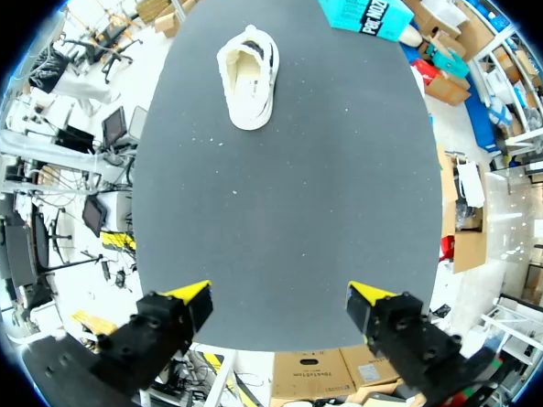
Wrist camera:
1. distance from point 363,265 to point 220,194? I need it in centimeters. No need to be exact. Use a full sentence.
The estimated distance from point 220,194 to point 363,265 is 30 centimetres.
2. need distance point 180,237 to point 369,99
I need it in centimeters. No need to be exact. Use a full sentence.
The actual distance between point 180,237 and point 369,99 is close to 48 centimetres.
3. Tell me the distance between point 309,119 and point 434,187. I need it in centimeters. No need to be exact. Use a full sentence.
The Euclidean distance from point 309,119 to point 434,187 measures 32 centimetres.
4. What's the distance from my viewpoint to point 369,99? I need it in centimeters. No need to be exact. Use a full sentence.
Point 369,99 appears at a camera distance of 33 centimetres.
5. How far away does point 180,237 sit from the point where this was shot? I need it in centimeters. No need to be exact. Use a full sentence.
Point 180,237 appears at a camera distance of 34 centimetres.
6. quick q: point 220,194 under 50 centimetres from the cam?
yes
